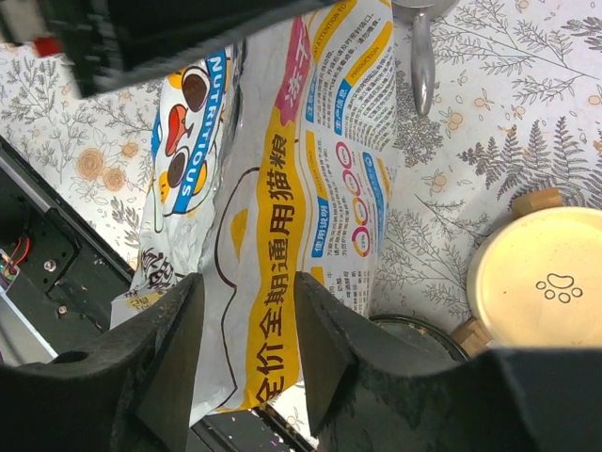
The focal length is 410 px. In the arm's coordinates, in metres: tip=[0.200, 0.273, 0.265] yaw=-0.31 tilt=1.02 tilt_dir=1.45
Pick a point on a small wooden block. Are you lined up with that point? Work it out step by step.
Small wooden block: at (541, 200)
Going straight down, the gripper lands at: (329, 278)
Gap right in the image: about 0.168 m
Gap up in the image: about 0.059 m
Image right, in the arm's axes = (cos(yaw), sin(yaw)) = (cos(-0.31), sin(-0.31)) = (0.952, -0.305)
Image up, in the arm's axes = (-sin(yaw), cos(yaw)) = (0.305, 0.952)
Move = gap right * image right + gap up * image up = 0.168 * (0.952, -0.305) + 0.059 * (0.305, 0.952) = (0.178, 0.005) m
Target = tip + move = (0.200, 0.273) + (0.178, 0.005) = (0.378, 0.278) m
Distance to move = sqrt(0.178^2 + 0.005^2) = 0.178 m
Lined up (within 0.02 m)? 0.178 >= 0.02, so no
